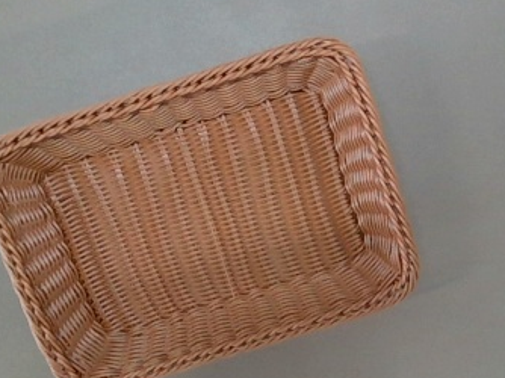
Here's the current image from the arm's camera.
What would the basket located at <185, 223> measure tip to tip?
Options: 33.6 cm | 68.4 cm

33.6 cm

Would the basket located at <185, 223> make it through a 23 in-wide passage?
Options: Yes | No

Yes

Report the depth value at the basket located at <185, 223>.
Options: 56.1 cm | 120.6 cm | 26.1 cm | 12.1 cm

56.1 cm

